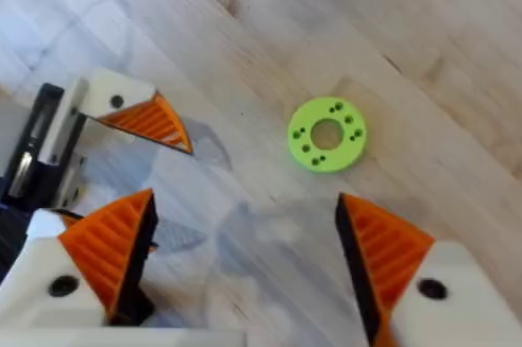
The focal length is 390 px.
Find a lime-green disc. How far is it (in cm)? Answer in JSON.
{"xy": [329, 109], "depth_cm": 44.4}
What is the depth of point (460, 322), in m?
0.110
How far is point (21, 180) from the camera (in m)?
0.290
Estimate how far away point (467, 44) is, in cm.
44.5
